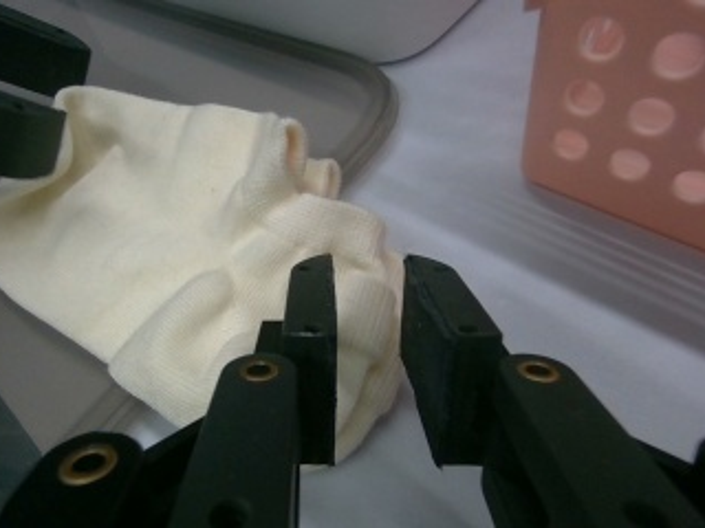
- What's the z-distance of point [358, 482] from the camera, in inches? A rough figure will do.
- About 4 in from the camera.
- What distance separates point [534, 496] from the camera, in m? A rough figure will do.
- 0.06 m from the camera.
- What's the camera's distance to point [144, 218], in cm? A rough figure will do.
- 14 cm from the camera.
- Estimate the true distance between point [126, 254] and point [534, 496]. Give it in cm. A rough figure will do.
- Straight line: 12 cm.
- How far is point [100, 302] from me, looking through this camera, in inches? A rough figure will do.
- I'd say 5 in.
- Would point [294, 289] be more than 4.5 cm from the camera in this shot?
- yes
